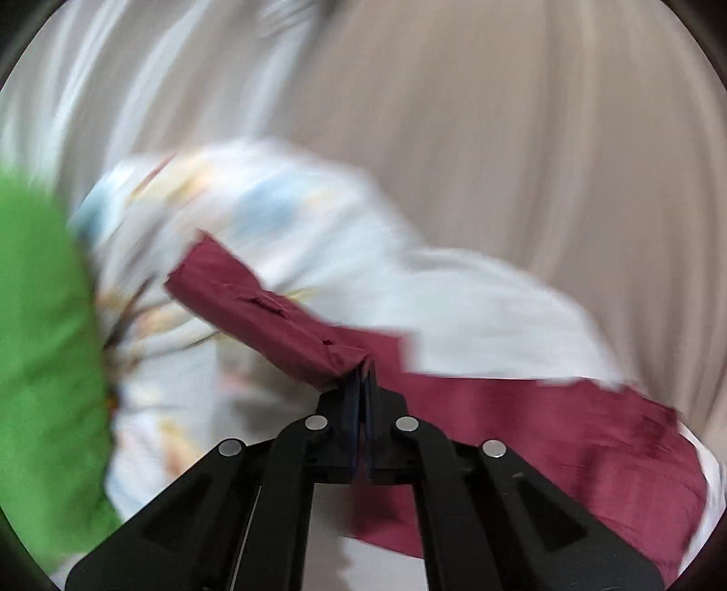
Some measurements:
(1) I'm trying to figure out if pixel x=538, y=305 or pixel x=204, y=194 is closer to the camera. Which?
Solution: pixel x=204, y=194
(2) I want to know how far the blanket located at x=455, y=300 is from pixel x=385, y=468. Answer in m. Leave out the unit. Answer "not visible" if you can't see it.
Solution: 0.288
